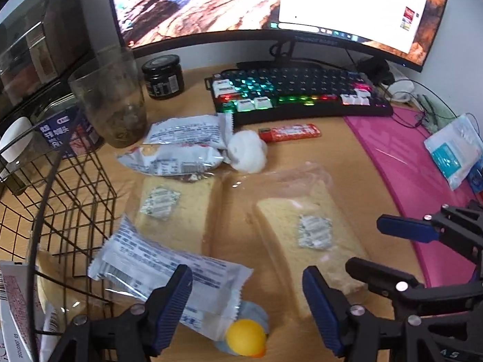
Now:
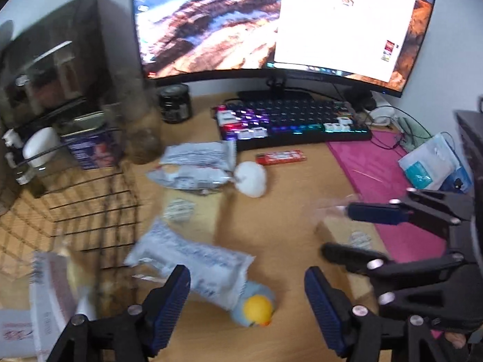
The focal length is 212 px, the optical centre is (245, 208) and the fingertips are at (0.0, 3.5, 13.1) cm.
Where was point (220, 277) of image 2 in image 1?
[204, 299]
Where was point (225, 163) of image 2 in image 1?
[220, 140]
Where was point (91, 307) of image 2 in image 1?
[54, 328]
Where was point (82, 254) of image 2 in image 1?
[56, 259]
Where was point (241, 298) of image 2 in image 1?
[234, 324]
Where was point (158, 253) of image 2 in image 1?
[120, 266]
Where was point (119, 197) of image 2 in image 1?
[93, 189]
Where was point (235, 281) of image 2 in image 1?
[225, 303]
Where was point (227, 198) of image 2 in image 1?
[221, 184]
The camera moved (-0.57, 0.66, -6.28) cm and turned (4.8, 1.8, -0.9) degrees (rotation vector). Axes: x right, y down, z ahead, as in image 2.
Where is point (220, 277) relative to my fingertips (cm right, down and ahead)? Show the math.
Match in image 1: (204, 299)
Lens distortion: small
Corrected for the turn = (204, 299) rotated by (-4.8, -1.8, 0.9) degrees = (194, 321)
Parallax in y = 321 - 277 = 44 px
Pixels from centre = 321 - 208 = 113 px
Depth = (focal length · move down - pixels from centre · move ahead) / parallax = (212 · 0.66 - 113 · (-6.28)) / 44 = (139.92 - (-709.64)) / 44 = 849.56 / 44 = 19.3 cm
Right of the camera ≈ -2.4 cm
Down from the camera ≈ 6.5 cm
Offset = (right, down, depth) - fingertips = (-2.4, 6.5, 19.3) - (0.0, 3.5, 13.1) = (-2.4, 3.0, 6.2) cm
Between the fingers? no
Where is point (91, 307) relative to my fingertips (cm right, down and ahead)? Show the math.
Match in image 1: (54, 328)
Lens distortion: too large to triangulate
Depth ≈ 13.4 cm
Right of the camera ≈ -13.5 cm
Down from the camera ≈ 8.7 cm
Offset = (right, down, depth) - fingertips = (-13.5, 8.7, 13.4) - (0.0, 3.5, 13.1) = (-13.5, 5.2, 0.3) cm
Between the fingers? no
